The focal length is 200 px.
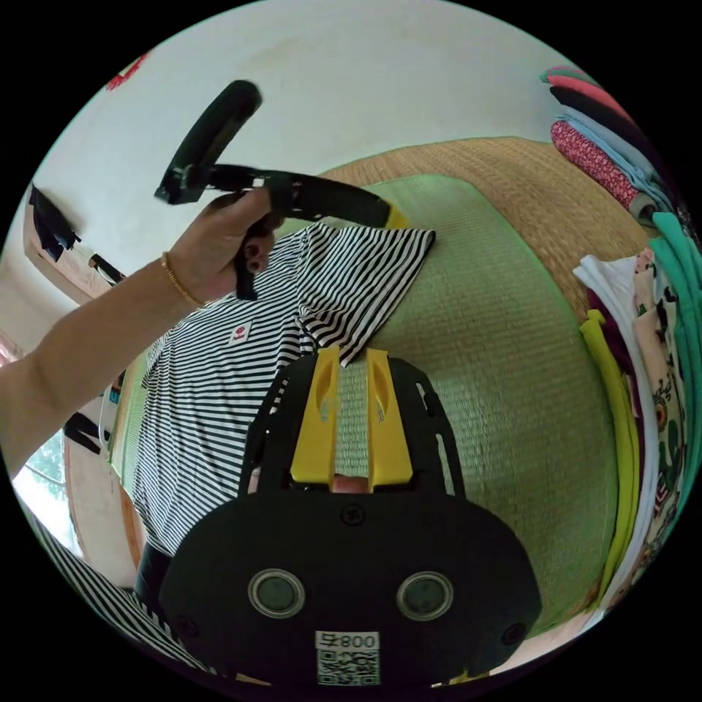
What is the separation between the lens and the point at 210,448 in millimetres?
281

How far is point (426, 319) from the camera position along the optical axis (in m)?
0.227

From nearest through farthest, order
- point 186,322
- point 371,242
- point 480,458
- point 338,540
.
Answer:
point 338,540
point 480,458
point 371,242
point 186,322

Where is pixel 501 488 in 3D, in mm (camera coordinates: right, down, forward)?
(136, 122, 136)

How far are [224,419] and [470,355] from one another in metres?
0.370

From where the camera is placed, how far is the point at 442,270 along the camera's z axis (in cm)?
24.5

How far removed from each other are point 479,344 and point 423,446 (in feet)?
0.568

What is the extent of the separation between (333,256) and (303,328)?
0.506ft

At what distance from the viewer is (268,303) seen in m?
0.356

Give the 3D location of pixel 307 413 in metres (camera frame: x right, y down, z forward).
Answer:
(-0.019, 0.023, 0.079)

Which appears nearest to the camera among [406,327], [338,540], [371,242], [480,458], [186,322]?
[338,540]

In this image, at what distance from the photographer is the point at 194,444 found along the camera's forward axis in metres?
0.300

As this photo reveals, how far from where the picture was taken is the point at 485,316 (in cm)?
20.3

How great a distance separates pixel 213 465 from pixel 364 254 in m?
0.428

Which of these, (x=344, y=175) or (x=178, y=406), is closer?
(x=178, y=406)

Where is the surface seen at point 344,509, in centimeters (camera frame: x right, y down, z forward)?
(-0.3, 4.1, 4.6)

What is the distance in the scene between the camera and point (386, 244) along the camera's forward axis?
0.977 feet

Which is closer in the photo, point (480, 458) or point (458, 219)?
point (480, 458)

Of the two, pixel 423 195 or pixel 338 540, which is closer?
pixel 338 540

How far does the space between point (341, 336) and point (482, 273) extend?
204 mm

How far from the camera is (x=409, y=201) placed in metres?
0.331

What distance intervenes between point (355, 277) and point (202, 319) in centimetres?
44.6

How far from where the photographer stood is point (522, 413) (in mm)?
154
